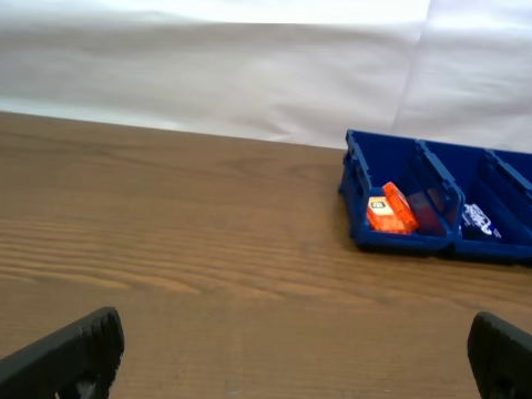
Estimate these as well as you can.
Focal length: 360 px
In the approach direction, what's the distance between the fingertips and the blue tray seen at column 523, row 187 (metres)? That'd be 0.313 m.
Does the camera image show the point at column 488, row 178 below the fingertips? No.
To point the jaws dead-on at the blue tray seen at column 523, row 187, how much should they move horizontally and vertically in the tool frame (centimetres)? Go 24.7 cm to the right and 9.4 cm down.
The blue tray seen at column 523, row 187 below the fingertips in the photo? No.
